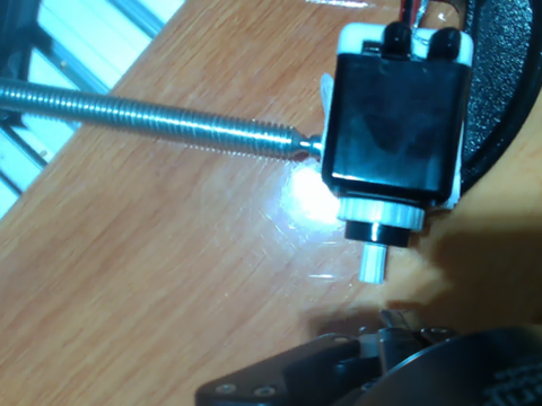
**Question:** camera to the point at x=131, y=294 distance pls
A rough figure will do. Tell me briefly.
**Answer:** Depth: 27 cm.

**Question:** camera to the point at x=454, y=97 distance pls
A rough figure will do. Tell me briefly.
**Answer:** Depth: 16 cm.

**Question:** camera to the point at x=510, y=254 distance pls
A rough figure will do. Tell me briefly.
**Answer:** Depth: 24 cm.

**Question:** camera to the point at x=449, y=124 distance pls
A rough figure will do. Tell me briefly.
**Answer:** Depth: 16 cm.

